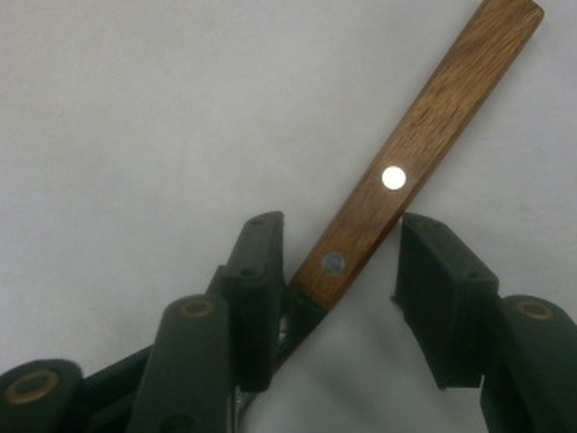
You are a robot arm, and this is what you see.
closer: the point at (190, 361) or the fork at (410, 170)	The point at (190, 361).
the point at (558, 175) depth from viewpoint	107 mm.
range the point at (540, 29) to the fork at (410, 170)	61 mm.
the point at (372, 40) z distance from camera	116 mm.
